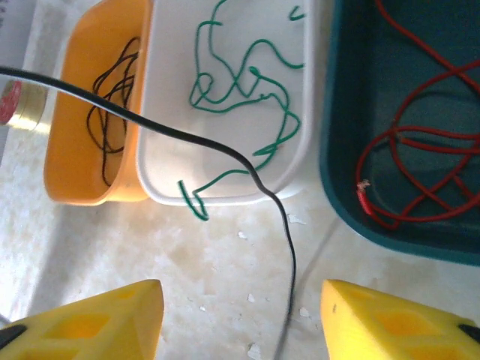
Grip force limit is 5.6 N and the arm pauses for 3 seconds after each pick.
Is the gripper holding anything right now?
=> No, the yellow fingers are open and nothing is gripped between them.
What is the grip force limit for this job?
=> The grip force limit is 5.6 N.
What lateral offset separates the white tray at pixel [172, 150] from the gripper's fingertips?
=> Left by 66 mm.
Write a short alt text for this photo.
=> Three plastic trays of coloured wires sit on a pale speckled surface, seen from above a pair of yellow gripper fingers.
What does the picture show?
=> It shows an orange tray with black wire, a white tray with green wire and a dark teal tray with red wire, with a black cable crossing in front and yellow gripper fingers at the bottom.
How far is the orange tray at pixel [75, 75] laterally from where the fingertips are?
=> Left by 215 mm.
